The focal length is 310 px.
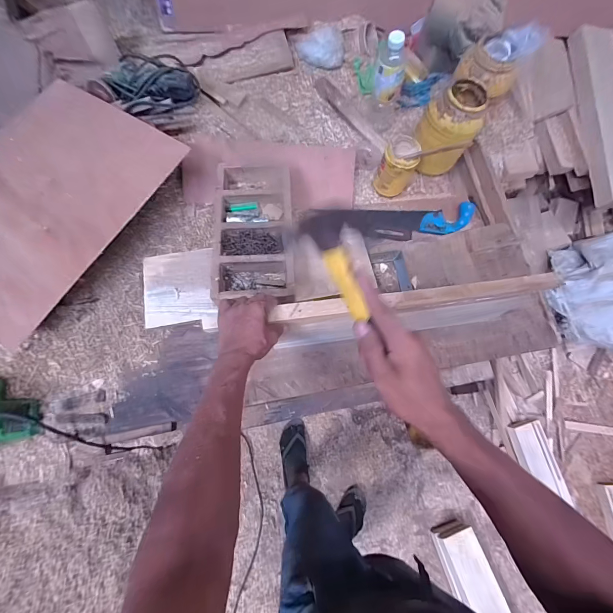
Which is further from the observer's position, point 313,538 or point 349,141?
point 349,141

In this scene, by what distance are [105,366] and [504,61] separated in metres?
1.216

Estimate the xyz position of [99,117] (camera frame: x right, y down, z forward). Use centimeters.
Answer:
(-49.1, -44.7, 72.8)

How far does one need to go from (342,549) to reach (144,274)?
2.399 feet

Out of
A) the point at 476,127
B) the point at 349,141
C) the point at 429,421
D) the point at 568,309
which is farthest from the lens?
the point at 568,309

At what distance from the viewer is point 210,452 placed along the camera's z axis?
336 millimetres

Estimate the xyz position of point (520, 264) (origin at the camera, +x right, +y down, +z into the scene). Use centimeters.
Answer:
(58.4, -11.5, 83.8)

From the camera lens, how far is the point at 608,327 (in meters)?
1.127

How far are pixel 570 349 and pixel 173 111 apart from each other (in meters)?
1.730

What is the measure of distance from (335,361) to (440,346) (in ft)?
0.875

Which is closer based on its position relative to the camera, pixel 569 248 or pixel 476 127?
pixel 476 127

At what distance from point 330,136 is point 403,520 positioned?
1463 mm

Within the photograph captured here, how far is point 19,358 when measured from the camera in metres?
0.674

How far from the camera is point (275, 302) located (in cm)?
55.7

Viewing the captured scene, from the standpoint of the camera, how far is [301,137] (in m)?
0.877

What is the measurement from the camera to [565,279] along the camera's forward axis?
1.130 metres

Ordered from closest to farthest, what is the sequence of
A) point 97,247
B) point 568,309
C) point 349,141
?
point 97,247 < point 349,141 < point 568,309

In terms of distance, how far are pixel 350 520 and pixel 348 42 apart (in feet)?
5.494

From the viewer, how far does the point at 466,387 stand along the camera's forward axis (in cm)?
132.4

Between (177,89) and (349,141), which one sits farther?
(349,141)

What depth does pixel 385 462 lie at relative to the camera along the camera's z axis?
1.333m

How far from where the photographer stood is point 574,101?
0.962 meters

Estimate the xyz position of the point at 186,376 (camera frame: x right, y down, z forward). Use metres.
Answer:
(-0.276, 0.160, 0.705)
